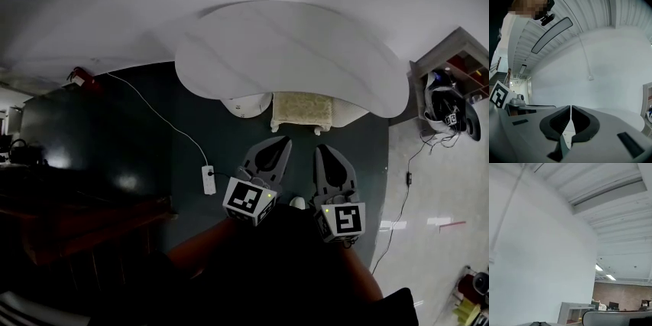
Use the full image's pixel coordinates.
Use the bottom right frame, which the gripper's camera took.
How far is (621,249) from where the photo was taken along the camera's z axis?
2701mm

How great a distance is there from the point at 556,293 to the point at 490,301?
0.805 metres

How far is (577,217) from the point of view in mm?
1954

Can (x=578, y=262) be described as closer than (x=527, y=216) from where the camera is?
No

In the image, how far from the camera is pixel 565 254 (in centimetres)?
147.7

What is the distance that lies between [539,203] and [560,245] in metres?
0.614

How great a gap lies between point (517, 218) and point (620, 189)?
1393 mm

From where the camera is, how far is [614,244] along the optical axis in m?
2.556

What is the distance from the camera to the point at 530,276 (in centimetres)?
93.7

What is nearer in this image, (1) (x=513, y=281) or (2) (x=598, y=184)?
(1) (x=513, y=281)

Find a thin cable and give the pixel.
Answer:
[506,209]

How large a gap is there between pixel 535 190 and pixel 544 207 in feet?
0.852

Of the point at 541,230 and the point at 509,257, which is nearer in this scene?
the point at 509,257

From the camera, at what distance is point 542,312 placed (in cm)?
94.9

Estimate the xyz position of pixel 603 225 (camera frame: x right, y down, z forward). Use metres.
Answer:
(0.634, -0.369, 2.059)

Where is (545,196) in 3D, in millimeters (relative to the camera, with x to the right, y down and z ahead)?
(-310, -679, 1418)

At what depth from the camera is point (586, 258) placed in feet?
6.343

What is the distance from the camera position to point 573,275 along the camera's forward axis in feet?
5.065
